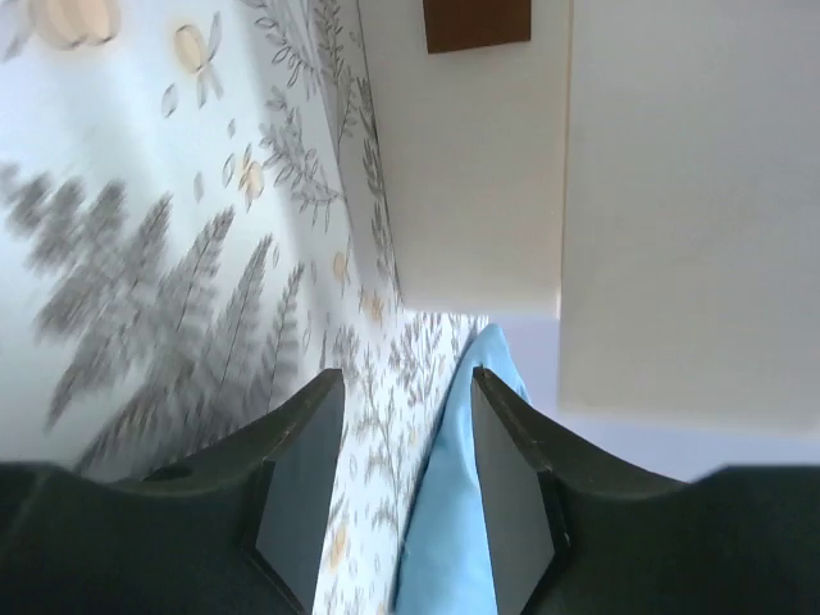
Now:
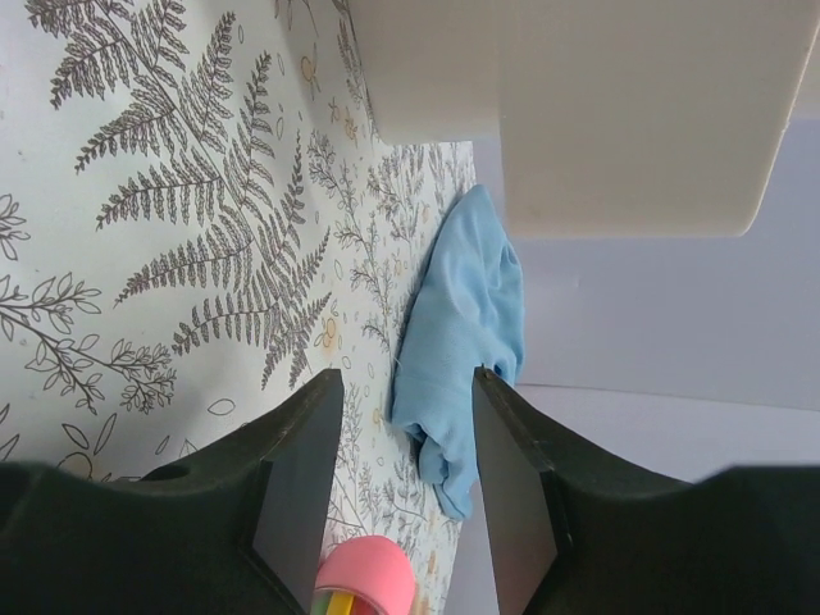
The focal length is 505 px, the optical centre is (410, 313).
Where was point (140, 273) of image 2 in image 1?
hidden
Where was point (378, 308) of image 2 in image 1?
[389, 489]
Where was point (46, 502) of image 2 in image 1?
on the gripper
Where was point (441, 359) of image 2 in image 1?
[453, 543]
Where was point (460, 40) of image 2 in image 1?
[499, 232]
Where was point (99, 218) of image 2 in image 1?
hidden
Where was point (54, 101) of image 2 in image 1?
[51, 418]
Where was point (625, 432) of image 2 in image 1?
hidden
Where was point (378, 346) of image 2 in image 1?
[386, 532]
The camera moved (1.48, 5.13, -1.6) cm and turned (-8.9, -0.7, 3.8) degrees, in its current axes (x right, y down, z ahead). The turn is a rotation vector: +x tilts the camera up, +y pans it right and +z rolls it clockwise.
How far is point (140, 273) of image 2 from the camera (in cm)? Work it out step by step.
In image 1: hidden, so can't triangulate
Depth by eye ≈ 12.4 cm
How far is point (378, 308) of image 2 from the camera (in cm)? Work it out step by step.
In image 1: (389, 489)
Lens distortion: small
Without the rotation = (389, 489) rotated by (8.9, 0.7, -3.8) degrees = (405, 406)
Disparity in y = 406 - 308 = 98 px
Pixels from centre = 406 - 313 = 93 px
Depth = (focal length · move down - pixels from centre · move ahead) / disparity = (505 · 5.13 - 93 · (-1.6)) / 98 = (2590.65 - (-148.8)) / 98 = 2739.45 / 98 = 28.0 cm
